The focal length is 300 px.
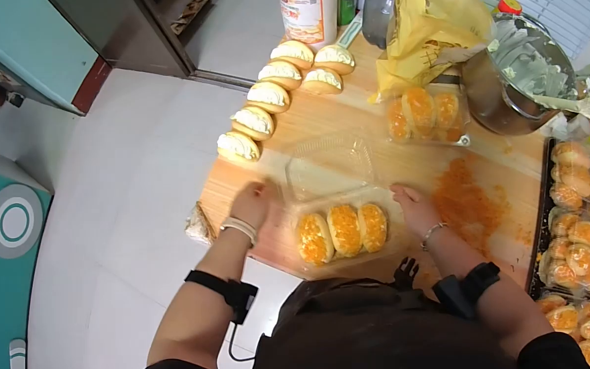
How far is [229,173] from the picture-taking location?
62.0cm

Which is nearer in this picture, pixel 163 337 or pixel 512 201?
pixel 163 337

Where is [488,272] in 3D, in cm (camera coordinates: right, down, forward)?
(25.8, 11.6, 33.4)

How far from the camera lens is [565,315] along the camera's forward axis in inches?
14.81

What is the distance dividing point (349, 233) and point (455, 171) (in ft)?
0.881

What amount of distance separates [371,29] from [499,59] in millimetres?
314

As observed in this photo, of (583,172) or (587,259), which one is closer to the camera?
(587,259)

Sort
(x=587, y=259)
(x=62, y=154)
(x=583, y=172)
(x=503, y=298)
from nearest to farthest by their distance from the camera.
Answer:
(x=503, y=298) < (x=587, y=259) < (x=583, y=172) < (x=62, y=154)

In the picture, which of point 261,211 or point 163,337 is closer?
point 163,337

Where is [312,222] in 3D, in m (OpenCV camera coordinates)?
(0.031, 0.067, 0.539)

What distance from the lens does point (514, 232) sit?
0.523 meters

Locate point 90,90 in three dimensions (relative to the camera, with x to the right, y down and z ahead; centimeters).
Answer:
(-139.0, -64.8, 163.6)

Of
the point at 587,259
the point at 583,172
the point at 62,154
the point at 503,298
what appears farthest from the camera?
the point at 62,154

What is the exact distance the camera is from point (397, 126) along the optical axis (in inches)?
22.14

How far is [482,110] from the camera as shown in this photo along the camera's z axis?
535 mm

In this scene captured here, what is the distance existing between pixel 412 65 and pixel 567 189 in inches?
17.89

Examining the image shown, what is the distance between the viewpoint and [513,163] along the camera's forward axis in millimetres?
558

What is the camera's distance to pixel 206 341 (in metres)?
0.342

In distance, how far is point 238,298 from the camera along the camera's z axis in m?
0.418

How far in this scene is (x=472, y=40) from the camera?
0.396 m

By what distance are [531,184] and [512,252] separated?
6.79 inches

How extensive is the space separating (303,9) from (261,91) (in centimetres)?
19.8

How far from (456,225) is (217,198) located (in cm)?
49.5
